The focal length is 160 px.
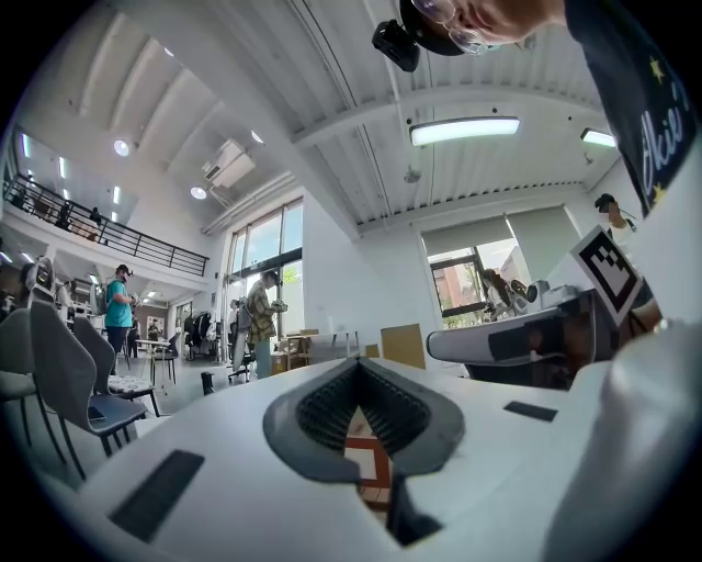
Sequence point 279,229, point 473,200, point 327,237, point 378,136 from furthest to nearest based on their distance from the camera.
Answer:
point 279,229, point 327,237, point 473,200, point 378,136

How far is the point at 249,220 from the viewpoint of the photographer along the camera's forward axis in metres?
4.779

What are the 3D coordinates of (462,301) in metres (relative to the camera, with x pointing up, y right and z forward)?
(-0.419, 1.824, 2.482)

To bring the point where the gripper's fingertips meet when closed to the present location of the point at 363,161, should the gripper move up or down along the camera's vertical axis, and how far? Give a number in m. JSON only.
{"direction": "up", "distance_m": 1.422}

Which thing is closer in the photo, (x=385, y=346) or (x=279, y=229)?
(x=385, y=346)

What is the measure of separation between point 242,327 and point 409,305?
7.649 feet

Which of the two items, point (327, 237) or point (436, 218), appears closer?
point (436, 218)

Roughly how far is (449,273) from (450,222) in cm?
91.6

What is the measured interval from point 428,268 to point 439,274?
0.342 m

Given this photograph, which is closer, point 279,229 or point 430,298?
point 430,298

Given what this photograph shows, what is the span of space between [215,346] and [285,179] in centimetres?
491.8

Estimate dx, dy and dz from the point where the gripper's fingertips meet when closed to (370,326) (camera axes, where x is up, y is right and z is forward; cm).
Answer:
(-76.4, 26.2, 251.7)

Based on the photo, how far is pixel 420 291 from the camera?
8.201ft

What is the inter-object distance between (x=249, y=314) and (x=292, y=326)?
1.877 meters

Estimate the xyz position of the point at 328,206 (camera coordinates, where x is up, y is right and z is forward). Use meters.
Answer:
(0.924, -0.333, 2.094)

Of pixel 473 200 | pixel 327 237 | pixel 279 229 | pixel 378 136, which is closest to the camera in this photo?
pixel 378 136

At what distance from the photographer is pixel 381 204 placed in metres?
2.554

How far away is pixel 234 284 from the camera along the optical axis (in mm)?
4134

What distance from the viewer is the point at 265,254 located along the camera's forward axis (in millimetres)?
4322

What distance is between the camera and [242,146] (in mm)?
3227

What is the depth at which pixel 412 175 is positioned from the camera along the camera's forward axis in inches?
62.27

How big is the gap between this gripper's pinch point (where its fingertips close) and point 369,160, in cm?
215.9

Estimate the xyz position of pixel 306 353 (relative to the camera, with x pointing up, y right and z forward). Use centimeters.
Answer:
(-130.1, -78.7, 257.3)

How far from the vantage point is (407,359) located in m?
2.294

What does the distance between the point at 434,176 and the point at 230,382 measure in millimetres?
4382

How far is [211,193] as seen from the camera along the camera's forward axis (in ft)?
13.617

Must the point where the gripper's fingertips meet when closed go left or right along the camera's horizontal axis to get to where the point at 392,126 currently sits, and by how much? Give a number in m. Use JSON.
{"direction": "right", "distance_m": 0.382}
